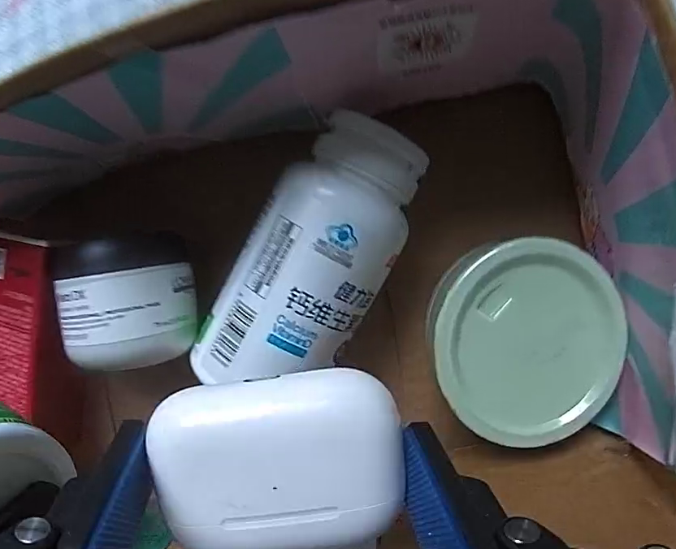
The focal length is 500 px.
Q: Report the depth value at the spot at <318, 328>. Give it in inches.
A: 6.0 inches
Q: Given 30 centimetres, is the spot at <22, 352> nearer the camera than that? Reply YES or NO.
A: YES
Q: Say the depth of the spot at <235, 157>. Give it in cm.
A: 18.9 centimetres
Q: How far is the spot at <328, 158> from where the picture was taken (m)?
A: 0.153 metres
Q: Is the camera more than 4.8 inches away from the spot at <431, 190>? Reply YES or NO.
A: YES
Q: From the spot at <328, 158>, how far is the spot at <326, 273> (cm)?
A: 3.6 centimetres
